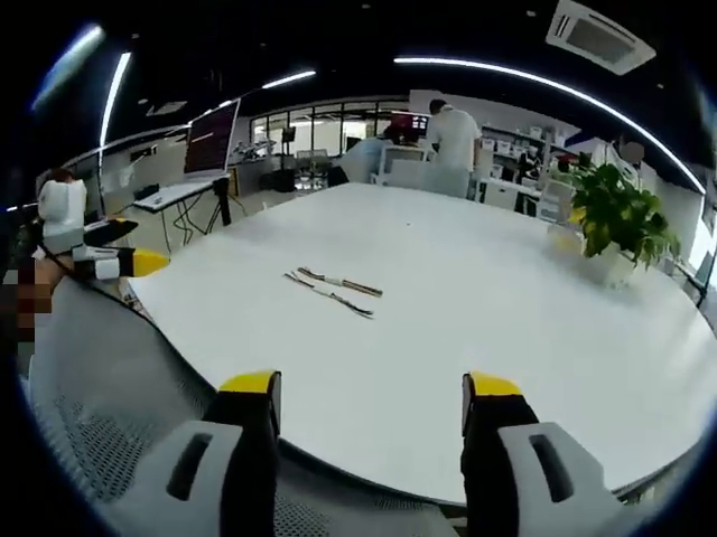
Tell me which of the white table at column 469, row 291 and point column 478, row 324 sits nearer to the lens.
Of the white table at column 469, row 291 and point column 478, row 324, nearest the camera position is point column 478, row 324.

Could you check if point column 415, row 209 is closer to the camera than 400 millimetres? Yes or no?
No

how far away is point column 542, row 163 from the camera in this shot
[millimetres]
Along the camera's viewing axis, point column 542, row 163 is 3697 millimetres out.

